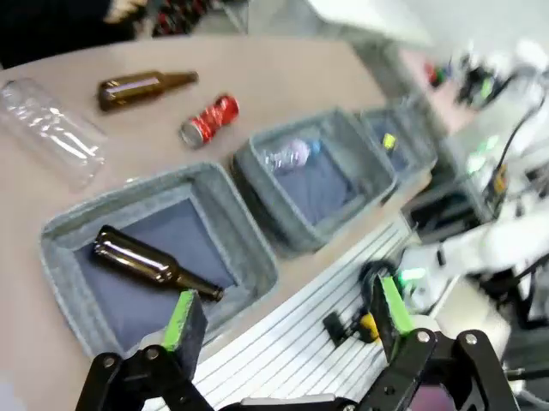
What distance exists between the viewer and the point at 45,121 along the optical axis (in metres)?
0.375

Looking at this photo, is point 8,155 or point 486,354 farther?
point 8,155

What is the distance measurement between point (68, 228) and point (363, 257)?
745 mm

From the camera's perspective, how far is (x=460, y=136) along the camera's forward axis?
172.7 cm

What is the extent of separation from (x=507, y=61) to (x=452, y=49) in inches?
99.01

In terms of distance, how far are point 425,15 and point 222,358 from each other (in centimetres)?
347.5

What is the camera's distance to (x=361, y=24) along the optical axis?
49.11 inches

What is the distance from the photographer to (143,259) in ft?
1.245

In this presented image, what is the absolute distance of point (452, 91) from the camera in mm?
1907

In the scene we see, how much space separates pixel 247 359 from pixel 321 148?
0.491m

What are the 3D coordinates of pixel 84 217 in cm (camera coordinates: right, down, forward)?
(-25.7, 1.1, 36.8)

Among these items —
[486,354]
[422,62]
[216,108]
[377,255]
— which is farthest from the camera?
[422,62]

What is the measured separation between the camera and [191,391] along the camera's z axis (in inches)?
3.14

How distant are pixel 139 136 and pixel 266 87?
0.335 m

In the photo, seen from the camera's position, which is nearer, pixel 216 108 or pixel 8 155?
pixel 8 155

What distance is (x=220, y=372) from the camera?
0.550m

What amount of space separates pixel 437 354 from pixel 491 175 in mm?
2133

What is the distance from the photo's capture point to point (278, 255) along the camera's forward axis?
0.554 metres

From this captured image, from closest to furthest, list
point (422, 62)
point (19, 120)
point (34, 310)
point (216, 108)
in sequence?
point (34, 310), point (19, 120), point (216, 108), point (422, 62)

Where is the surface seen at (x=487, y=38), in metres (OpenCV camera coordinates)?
(2.082, -1.675, 2.189)

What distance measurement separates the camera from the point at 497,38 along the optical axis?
2.112m

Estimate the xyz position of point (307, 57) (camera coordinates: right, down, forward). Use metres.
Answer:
(0.096, -0.445, 0.831)

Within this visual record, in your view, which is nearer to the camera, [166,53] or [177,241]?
[177,241]
